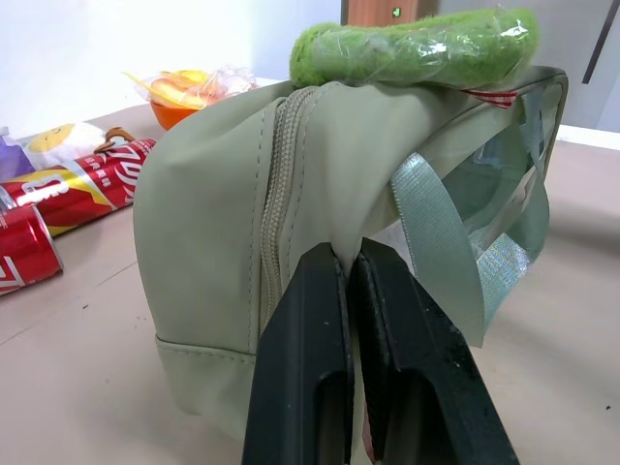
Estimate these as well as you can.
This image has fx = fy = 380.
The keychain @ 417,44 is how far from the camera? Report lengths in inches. About 4.3 in
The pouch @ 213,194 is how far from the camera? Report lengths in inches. About 4.5 in
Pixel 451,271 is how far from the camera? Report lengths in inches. About 4.7 in
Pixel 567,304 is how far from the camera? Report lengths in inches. About 10.4 in
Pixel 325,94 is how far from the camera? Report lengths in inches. About 4.3 in
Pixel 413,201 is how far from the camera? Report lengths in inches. About 4.3 in
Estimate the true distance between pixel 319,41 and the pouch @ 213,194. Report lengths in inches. About 2.3 in
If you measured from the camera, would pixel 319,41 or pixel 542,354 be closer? Pixel 319,41
